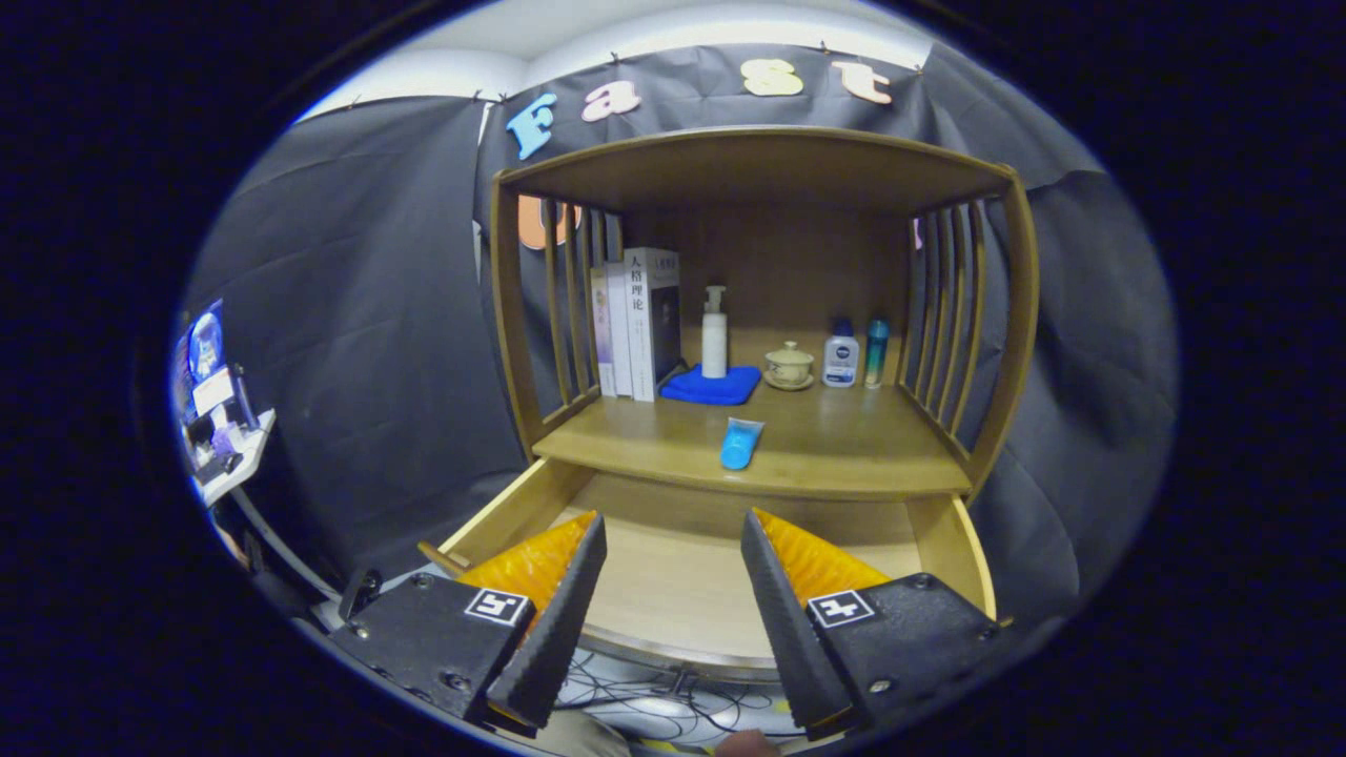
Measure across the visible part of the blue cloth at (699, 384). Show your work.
Real size: about 14.5 cm
Edge pixels: (667, 383), (755, 386)
Size in the image = sqrt((755 - 667)^2 + (386 - 383)^2) = 88 px
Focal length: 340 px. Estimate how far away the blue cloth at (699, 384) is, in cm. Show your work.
Distance = focal length * real size / size in the image = 340 * 14.5 / 88 = 56.0 cm
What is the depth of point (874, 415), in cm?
44.5
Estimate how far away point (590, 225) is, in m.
0.47
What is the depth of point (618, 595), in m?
0.29
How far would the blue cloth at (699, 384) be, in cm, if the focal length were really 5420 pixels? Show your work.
Distance = focal length * real size / size in the image = 5420 * 14.5 / 88 = 893.1 cm
